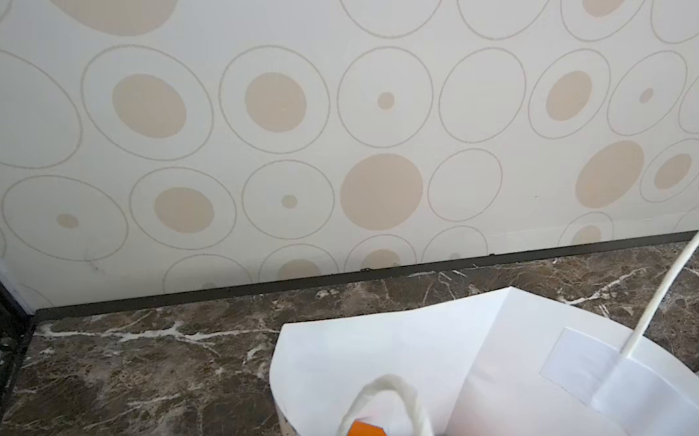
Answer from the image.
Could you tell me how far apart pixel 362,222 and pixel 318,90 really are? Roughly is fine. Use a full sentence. The Euclidean distance from pixel 362,222 to pixel 318,90 measures 17cm.
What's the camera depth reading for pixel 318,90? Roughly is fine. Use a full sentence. Relative to the camera, pixel 318,90 sits at a depth of 47cm.
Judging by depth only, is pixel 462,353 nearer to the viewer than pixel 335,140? yes
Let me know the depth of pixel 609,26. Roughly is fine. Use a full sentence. Relative to the camera, pixel 609,26 sits at a depth of 46cm.
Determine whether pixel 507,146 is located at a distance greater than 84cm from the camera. no
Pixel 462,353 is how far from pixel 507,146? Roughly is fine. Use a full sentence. Pixel 462,353 lies at a distance from pixel 507,146 of about 38cm.
